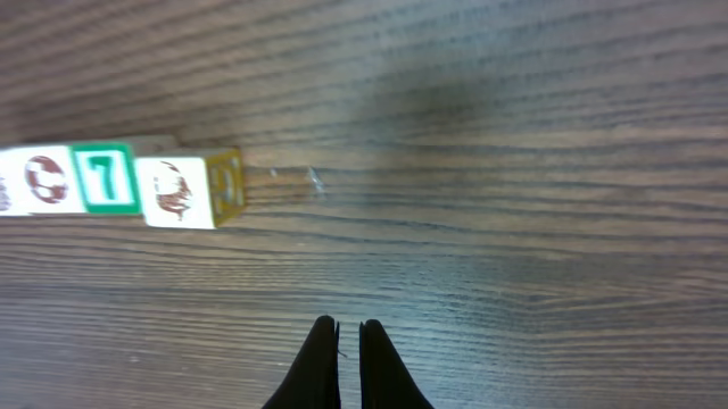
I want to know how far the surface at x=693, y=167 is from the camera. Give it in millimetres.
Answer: 138 mm
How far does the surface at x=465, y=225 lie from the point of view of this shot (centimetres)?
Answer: 16.0 cm
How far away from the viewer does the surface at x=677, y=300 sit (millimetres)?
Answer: 152 mm
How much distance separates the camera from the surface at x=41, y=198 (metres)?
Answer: 0.159 m
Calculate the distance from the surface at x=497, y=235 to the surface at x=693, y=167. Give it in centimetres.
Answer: 7.5 cm
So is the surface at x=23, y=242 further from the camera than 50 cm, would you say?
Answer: No
